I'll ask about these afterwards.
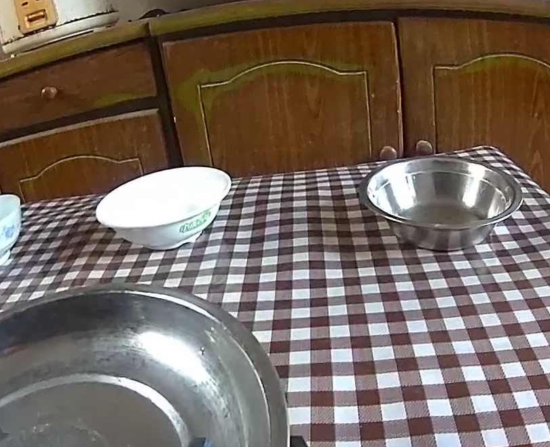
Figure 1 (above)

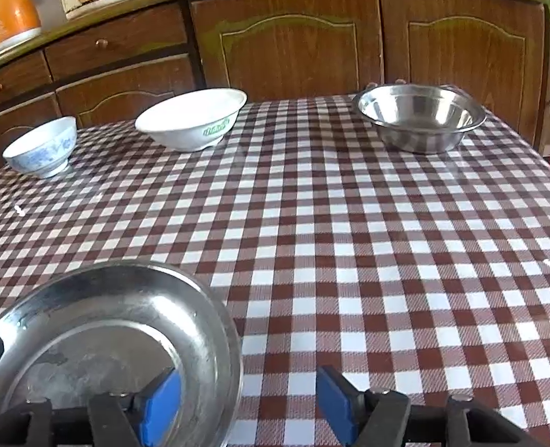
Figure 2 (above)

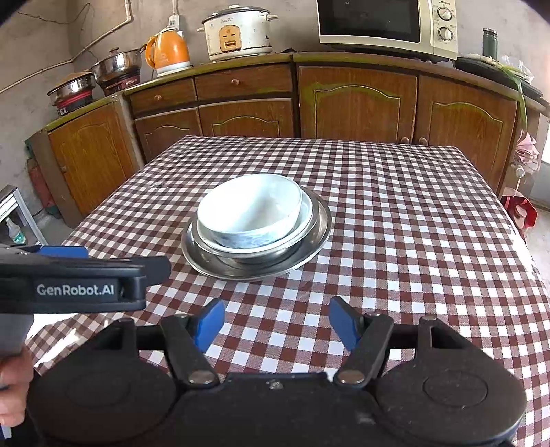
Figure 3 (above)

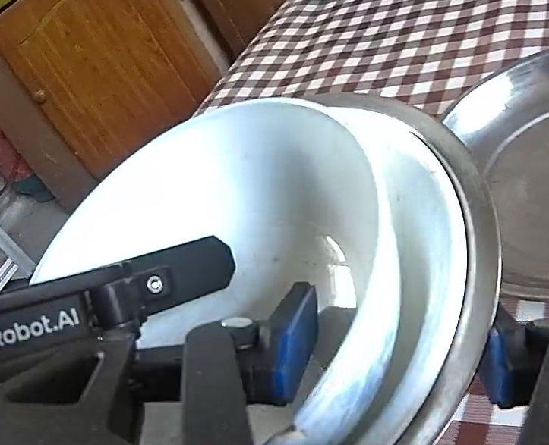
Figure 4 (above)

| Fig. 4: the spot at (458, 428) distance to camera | 9.8 inches |
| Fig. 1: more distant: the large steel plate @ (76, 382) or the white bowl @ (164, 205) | The white bowl |
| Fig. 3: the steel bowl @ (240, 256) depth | 10.7 inches |
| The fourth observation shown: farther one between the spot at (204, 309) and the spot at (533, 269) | The spot at (533, 269) |
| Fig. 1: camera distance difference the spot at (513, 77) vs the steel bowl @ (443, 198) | 7.3 inches |
